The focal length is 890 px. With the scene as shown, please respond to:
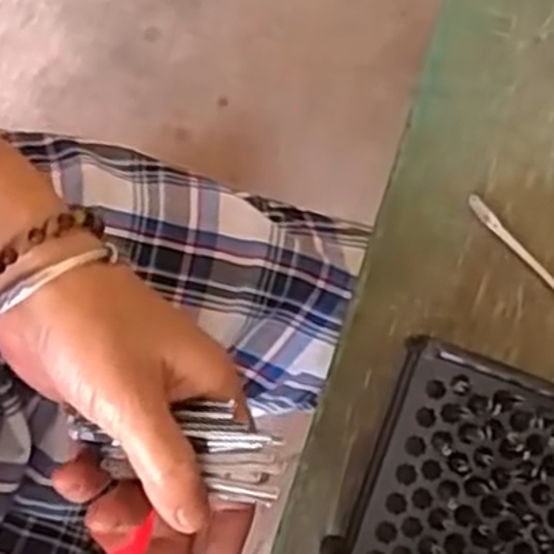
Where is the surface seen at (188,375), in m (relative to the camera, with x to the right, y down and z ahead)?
(-0.033, 0.037, 0.338)

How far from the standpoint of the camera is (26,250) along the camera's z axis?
32.1 cm

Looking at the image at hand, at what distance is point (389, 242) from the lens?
1.409ft

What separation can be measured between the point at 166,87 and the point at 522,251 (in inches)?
28.84

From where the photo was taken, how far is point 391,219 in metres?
0.43

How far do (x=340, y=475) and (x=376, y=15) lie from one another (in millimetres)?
811

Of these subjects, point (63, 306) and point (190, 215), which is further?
point (190, 215)

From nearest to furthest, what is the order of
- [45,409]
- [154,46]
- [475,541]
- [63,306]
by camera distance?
[63,306] < [475,541] < [45,409] < [154,46]

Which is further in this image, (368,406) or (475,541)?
(368,406)

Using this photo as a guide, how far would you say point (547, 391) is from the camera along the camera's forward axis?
0.36 metres

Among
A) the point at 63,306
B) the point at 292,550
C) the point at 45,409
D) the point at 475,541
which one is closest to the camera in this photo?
the point at 63,306

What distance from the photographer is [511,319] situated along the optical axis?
1.387ft

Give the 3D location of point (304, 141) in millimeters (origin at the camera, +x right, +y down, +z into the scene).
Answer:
(34, -166, 1093)

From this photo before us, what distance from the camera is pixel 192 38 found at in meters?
1.09

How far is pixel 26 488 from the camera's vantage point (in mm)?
482

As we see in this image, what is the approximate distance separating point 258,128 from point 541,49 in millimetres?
658

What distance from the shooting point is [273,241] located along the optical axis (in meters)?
0.50

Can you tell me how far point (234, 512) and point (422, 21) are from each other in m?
0.86

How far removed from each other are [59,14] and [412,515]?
93.6 cm

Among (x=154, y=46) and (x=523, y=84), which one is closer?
(x=523, y=84)

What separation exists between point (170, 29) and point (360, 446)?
80.4 cm

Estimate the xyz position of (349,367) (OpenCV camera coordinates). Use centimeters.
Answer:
(3.5, 4.3, 42.5)

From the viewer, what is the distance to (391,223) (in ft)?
1.42
